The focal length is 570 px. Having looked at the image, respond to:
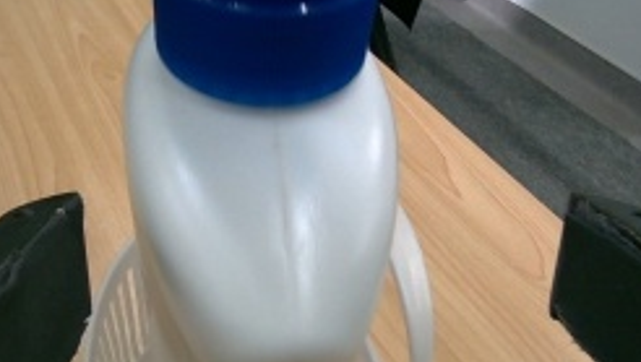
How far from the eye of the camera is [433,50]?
1558 mm

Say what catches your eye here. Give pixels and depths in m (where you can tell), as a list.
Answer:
- bottle [267,238]: 0.083 m
- basket [402,306]

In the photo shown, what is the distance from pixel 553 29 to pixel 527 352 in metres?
1.426

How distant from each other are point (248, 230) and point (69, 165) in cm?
30.2

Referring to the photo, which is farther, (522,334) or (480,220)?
(480,220)

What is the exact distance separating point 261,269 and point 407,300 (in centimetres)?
7.9

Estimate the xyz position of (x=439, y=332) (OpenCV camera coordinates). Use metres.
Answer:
(0.062, 0.080, 0.306)

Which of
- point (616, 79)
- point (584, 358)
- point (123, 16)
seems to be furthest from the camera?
point (616, 79)

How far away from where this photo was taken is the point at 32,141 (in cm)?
35.5

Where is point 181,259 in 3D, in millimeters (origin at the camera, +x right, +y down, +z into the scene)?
(-21, 12, 85)

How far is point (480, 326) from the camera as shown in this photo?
0.312 meters

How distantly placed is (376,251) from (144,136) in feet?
0.135

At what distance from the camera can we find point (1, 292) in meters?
0.066

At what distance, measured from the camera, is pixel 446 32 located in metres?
1.633

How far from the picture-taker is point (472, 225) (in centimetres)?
36.1

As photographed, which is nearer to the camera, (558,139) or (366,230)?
(366,230)

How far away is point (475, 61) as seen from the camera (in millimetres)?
1550

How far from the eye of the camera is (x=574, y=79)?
5.029 feet
